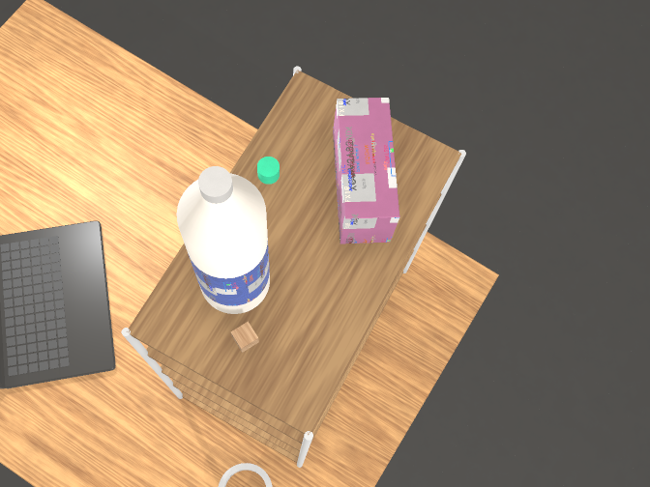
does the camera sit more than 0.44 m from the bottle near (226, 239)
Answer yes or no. Yes.
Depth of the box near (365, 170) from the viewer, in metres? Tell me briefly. 0.95 m.
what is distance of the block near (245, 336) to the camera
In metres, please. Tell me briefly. Close to 0.95 m.
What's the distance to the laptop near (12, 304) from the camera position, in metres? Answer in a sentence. It's about 1.51 m away.
